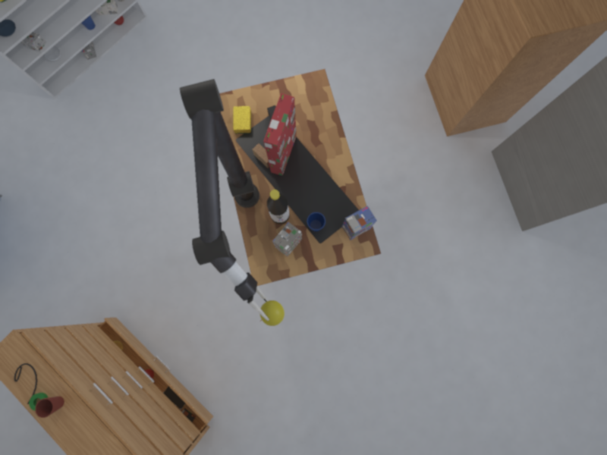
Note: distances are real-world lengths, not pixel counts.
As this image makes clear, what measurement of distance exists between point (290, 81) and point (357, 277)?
4.215ft

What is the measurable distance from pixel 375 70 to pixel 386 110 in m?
0.32

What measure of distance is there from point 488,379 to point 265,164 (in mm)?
1890

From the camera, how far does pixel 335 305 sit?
93.13 inches

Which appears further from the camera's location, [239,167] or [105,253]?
[105,253]

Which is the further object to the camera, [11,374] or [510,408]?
[510,408]

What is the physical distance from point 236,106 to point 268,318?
954 millimetres

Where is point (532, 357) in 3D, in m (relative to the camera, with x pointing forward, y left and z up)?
(2.299, -1.406, -0.800)

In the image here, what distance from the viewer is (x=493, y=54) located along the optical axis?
190.1cm

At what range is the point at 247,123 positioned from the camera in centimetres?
157.8

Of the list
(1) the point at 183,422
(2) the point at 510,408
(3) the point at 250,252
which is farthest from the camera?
(2) the point at 510,408

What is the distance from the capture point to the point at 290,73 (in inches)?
106.47

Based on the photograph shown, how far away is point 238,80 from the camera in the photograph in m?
2.69

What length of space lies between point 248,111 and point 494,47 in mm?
1296

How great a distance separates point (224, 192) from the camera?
2.52 meters

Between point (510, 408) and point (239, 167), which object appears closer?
point (239, 167)

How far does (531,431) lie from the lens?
2213 mm

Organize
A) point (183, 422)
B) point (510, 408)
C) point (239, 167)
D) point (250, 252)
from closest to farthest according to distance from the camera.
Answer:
point (239, 167) < point (250, 252) < point (183, 422) < point (510, 408)

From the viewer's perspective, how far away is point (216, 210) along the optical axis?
98.9 centimetres

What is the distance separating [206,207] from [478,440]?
2.21 metres

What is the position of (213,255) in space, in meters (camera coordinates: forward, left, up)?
(1.009, 0.243, -0.077)

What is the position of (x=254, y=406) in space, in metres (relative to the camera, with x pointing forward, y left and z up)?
(2.245, 0.294, -1.077)

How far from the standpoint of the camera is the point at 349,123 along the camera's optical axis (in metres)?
2.62
